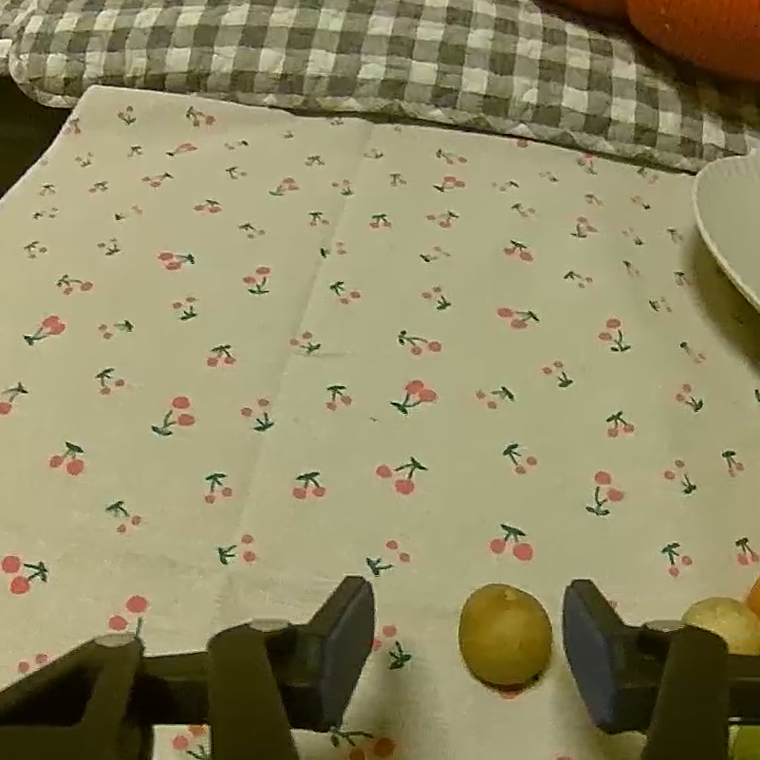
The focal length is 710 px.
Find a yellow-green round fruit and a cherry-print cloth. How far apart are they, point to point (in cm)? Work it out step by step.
Yellow-green round fruit: pixel (504, 627), depth ~ 18.5 cm
Cherry-print cloth: pixel (234, 361), depth ~ 25.4 cm
Gap across the image ~ 12.5 cm
Depth gap = 25.4 - 18.5 = 6.9 cm
Straight-line distance = sqrt(gap across the image**2 + depth gap**2) = sqrt(12.5**2 + 6.9**2) = 14.3 cm
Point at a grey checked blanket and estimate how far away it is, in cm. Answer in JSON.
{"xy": [361, 6], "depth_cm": 38.1}
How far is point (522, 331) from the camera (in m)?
0.293
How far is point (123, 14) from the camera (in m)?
0.358
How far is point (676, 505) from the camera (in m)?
0.243
